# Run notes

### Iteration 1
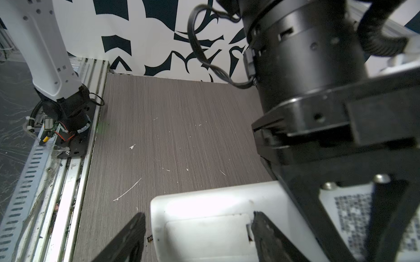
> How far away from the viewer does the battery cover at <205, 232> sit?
Roughly 10.0cm.
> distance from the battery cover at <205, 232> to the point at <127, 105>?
Roughly 53.6cm.
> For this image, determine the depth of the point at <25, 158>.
Roughly 34.0cm.

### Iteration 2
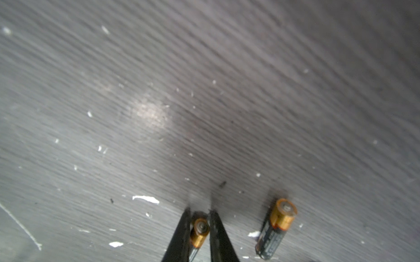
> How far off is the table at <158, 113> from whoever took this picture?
Roughly 6.5cm.

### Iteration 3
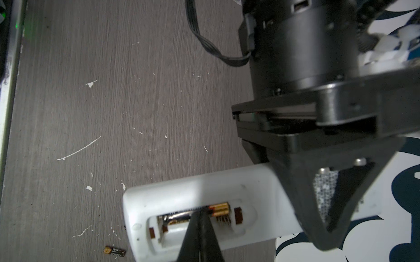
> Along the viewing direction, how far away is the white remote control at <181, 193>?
Roughly 9.4cm.
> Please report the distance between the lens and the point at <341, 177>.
Roughly 10.5cm.
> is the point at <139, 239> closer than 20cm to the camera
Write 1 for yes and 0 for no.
1

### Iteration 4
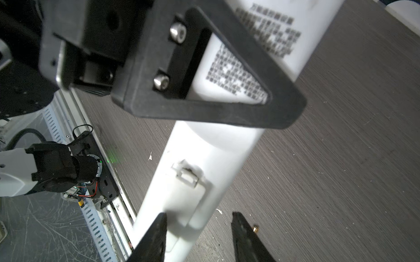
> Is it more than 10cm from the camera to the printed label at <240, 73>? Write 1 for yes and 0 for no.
0

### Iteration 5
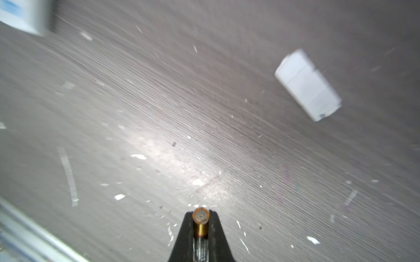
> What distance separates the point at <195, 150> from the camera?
Roughly 16.7cm.
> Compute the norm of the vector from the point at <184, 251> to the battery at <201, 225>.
Roughly 2.0cm.
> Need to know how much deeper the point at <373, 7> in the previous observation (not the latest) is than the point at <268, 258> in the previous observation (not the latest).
Roughly 29.7cm.
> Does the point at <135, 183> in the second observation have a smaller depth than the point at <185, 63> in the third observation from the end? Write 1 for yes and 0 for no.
1
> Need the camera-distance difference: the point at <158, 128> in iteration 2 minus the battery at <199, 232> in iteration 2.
Roughly -2.1cm.
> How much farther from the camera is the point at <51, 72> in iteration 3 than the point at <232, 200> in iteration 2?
16.9cm.
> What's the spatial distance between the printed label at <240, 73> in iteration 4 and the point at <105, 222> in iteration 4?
Roughly 47.0cm.
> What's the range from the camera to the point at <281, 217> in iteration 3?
Roughly 10.4cm.
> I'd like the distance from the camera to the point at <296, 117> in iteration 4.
Roughly 7.0cm.
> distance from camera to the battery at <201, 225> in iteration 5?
Roughly 8.1cm.
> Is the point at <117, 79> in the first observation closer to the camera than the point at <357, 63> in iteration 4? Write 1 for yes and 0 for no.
0
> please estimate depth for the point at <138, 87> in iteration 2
Roughly 6.0cm.
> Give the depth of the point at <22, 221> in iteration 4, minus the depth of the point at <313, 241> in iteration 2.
29.5cm.
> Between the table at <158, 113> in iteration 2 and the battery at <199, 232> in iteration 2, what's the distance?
Roughly 7.0cm.
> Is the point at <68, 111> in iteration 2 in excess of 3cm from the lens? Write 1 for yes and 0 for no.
1
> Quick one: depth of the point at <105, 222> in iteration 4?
Roughly 36.4cm.
